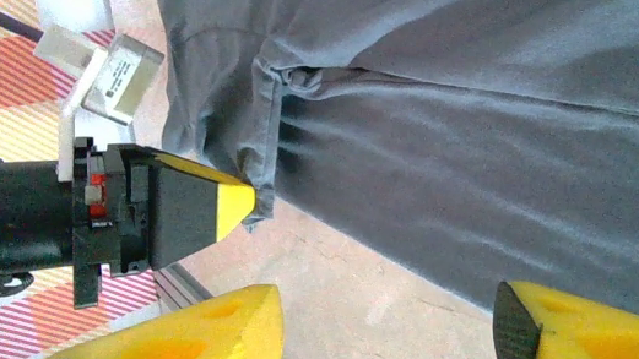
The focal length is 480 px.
Tool tip moves 20 centimeters along its heading. Still short of the shirt seen at (509, 15) afterwards? Answer yes or no.
No.
left or right to line up w/ the shirt seen at (509, 15)? Use a full sentence.
To bring the tool in line with the shirt seen at (509, 15), nudge it right.
Looking at the wrist feed, should the fingers be moved up or down to point at the shirt seen at (509, 15)? Use a full sentence.
For the jaws to point directly at the shirt seen at (509, 15), the camera frame direction is up.
